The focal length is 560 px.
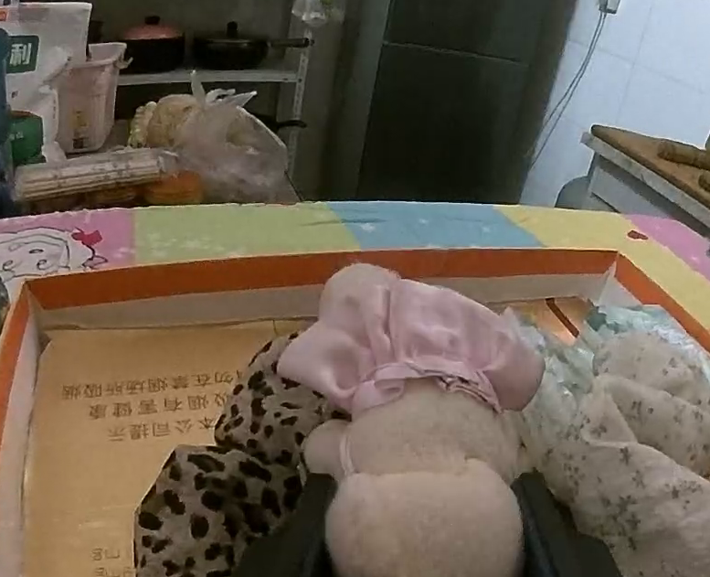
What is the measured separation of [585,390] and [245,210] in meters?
0.269

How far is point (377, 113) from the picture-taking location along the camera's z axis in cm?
178.1

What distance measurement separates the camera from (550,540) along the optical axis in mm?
82

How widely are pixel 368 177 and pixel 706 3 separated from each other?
1.253 metres

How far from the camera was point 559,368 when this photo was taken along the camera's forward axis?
0.437 ft

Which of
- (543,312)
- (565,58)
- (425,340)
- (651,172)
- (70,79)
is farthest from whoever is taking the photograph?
(565,58)

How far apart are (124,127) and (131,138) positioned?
0.170 metres

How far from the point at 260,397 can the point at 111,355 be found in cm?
9.5

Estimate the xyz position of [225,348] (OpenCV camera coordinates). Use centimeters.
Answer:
(-5.3, 2.4, 22.4)

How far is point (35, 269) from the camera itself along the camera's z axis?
26.5cm

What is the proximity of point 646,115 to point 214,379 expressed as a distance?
1.770 meters

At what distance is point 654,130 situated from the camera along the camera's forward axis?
1542 mm

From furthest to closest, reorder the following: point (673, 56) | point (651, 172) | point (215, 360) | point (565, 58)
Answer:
point (565, 58), point (673, 56), point (651, 172), point (215, 360)

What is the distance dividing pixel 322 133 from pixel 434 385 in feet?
6.965

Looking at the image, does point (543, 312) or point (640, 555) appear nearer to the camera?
point (640, 555)

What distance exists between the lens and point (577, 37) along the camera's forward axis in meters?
1.802

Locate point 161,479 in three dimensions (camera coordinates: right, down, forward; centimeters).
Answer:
(-4.8, 4.5, 12.5)

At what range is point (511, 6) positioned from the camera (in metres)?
1.693

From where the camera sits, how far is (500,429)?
107 mm

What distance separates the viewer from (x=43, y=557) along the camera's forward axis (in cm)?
13.4

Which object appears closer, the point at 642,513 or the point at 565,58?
the point at 642,513

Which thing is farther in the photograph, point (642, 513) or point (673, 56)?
point (673, 56)

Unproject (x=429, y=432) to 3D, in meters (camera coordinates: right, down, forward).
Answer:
(0.014, 0.027, 0.101)
